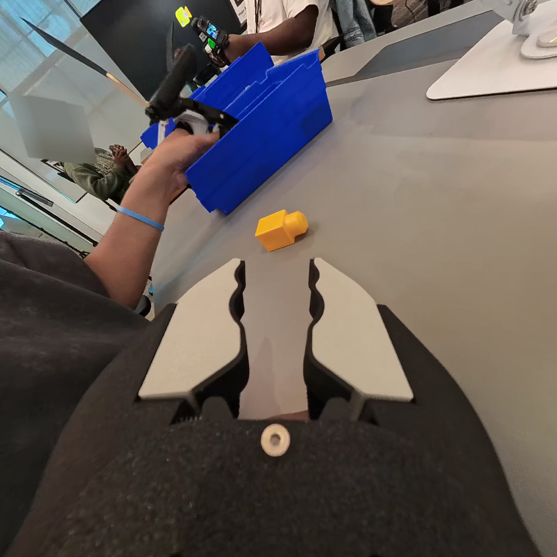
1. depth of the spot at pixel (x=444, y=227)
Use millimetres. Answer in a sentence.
The camera is separated from the spot at pixel (x=444, y=227) by 195 millimetres.
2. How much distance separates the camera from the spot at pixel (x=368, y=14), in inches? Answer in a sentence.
The z-distance from the camera to the spot at pixel (x=368, y=14) is 40 inches.
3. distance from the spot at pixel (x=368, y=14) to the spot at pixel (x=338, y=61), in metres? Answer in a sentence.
The spot at pixel (x=338, y=61) lies at a distance from the spot at pixel (x=368, y=14) of about 0.71 metres.
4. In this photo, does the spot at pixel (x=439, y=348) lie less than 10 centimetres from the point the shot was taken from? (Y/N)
N
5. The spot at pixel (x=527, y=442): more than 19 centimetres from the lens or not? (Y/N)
N
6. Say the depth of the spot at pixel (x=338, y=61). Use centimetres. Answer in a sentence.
In camera coordinates, the spot at pixel (x=338, y=61) has a depth of 63 centimetres.
